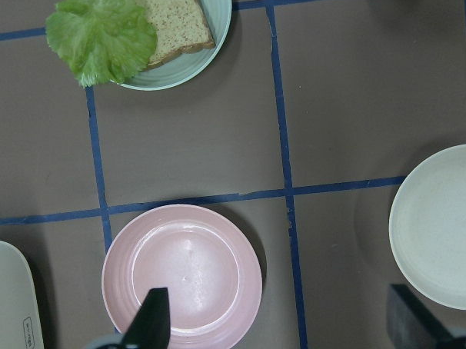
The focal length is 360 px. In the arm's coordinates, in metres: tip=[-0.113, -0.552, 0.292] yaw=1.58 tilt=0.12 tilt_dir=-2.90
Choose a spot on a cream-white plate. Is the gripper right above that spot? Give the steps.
Cream-white plate: pixel (446, 226)
Spot straight below the gripper: (266, 211)
Error right in the picture ≈ 0.225 m
Error up in the picture ≈ -0.023 m
Picture right, in the arm's axes = (cos(yaw), sin(yaw)) = (cos(1.58), sin(1.58)) = (-0.009, 1.000)
Picture up, in the arm's axes = (-sin(yaw), cos(yaw)) = (-1.000, -0.009)
Move = error right × picture right + error up × picture up = 0.225 × (-0.009, 1.000) + (-0.023) × (-1.000, -0.009) = (0.021, 0.225) m
Goal = tip + move = (-0.113, -0.552) + (0.021, 0.225) = (-0.092, -0.327) m
Length of the move = √(0.021² + 0.225²) = 0.226 m
Lined up (within 0.02 m)? 0.226 ≥ 0.02, so no
